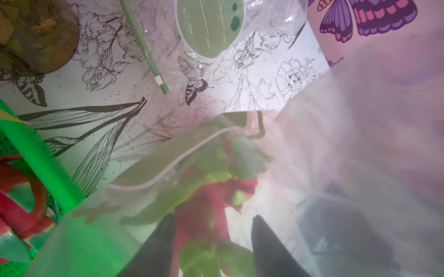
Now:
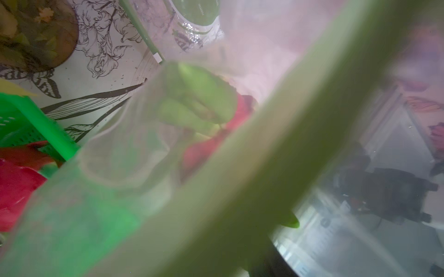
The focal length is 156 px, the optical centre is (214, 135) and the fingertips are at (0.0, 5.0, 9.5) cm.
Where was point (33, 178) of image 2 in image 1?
[0, 201]
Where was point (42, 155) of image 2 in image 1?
[14, 172]
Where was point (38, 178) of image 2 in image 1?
[5, 202]
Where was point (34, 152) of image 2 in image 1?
[4, 168]
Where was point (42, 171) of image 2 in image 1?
[12, 194]
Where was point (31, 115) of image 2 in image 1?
[10, 130]
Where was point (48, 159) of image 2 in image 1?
[20, 178]
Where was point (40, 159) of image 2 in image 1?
[11, 178]
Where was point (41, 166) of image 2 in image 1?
[12, 188]
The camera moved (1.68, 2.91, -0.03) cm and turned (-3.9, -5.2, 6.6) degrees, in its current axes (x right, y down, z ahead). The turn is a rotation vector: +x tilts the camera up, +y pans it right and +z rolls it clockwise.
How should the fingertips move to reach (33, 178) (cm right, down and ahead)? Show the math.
In image 1: (0, 201)
Lens distortion: small
With the camera's turn undone = (0, 201) rotated by (3.9, 5.2, -6.6) degrees = (48, 203)
Disparity in y = 203 - 178 = 25 px
Pixels from centre = 203 - 135 = 68 px
Depth = (focal length * move down - pixels from centre * move ahead) / disparity = (156 * 2.91 - 68 * (-0.03)) / 25 = (453.96 - (-2.04)) / 25 = 456 / 25 = 18.2 cm
Right of the camera ~ -21.2 cm
Down from the camera ~ 4.7 cm
Offset = (right, down, depth) - fingertips = (-21.2, 4.7, 18.2) - (0.0, 5.0, 9.5) = (-21.2, -0.3, 8.7) cm
Would closing now pinch that exact spot? no
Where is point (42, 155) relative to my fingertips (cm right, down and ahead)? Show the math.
In image 1: (14, 172)
Lens distortion: small
With the camera's turn undone = (14, 172) rotated by (3.9, 5.2, -6.6) degrees = (55, 177)
Disparity in y = 177 - 155 = 22 px
Pixels from centre = 177 - 135 = 42 px
Depth = (focal length * move down - pixels from centre * move ahead) / disparity = (156 * 2.91 - 42 * (-0.03)) / 22 = (453.96 - (-1.26)) / 22 = 455.22 / 22 = 20.7 cm
Right of the camera ~ -23.0 cm
Down from the camera ~ 2.5 cm
Offset = (right, down, depth) - fingertips = (-23.0, 2.5, 20.7) - (0.0, 5.0, 9.5) = (-23.0, -2.5, 11.2) cm
Would closing now pinch that exact spot? no
